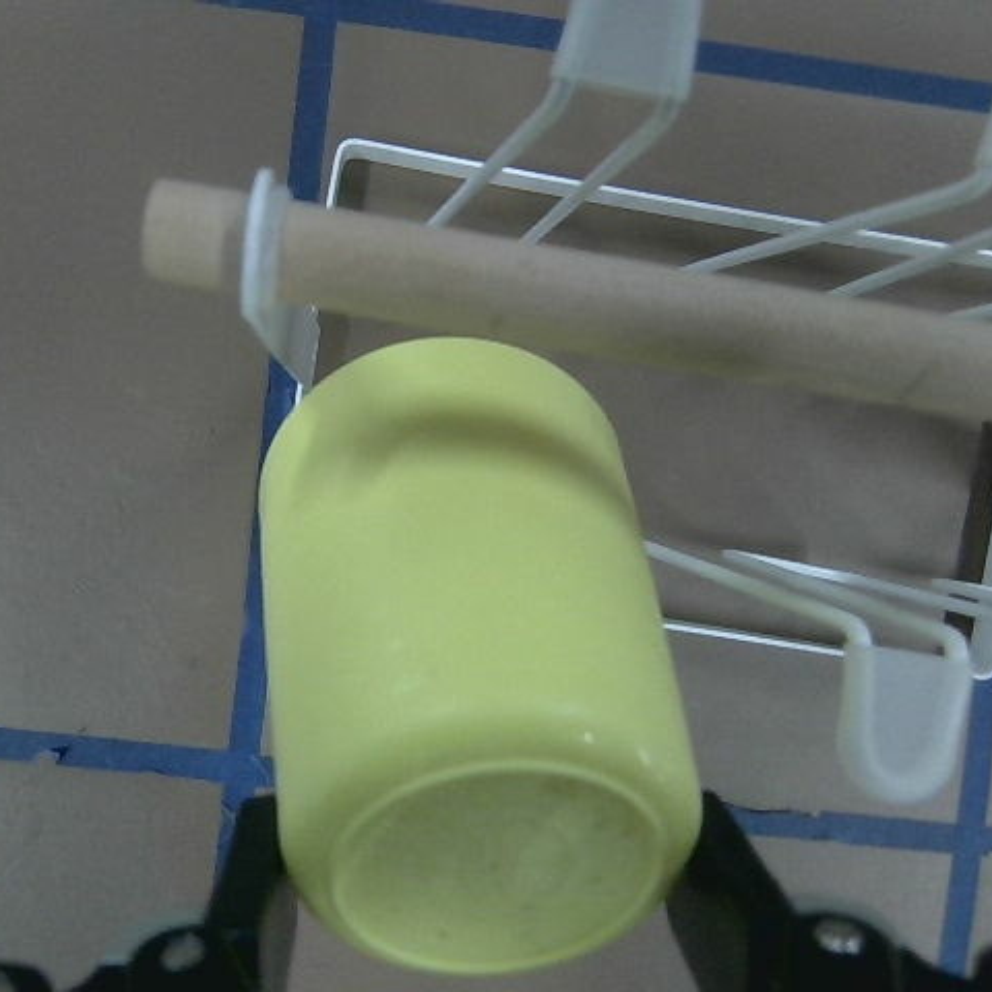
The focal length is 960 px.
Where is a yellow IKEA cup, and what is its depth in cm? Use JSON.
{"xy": [488, 776], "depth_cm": 12.2}
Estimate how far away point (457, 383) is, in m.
0.162
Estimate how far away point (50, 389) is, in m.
0.295
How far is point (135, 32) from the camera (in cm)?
29.1
